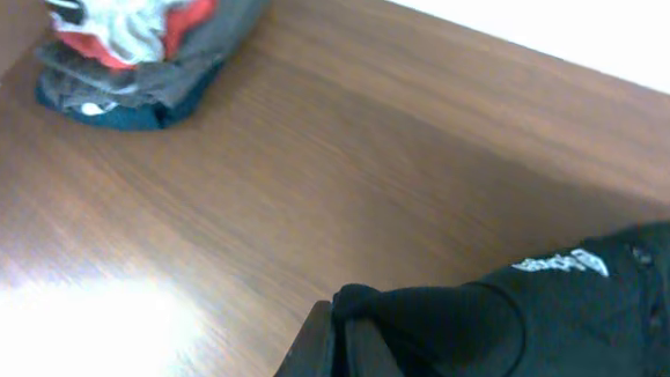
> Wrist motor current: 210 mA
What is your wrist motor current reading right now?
210 mA
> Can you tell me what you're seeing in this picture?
I see a brown wood-grain surface with a stack of folded grey, blue, red and white cloth at the upper left, a dark piece of fabric with a white marking at the lower right by the dark gripper, and a bright glare at the lower left.
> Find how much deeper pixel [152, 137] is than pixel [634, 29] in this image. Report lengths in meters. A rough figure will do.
0.18
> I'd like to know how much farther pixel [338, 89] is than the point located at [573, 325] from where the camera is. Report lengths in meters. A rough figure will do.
0.24
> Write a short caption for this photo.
Dark fabric and a pile of folded cloth on a wooden surface.
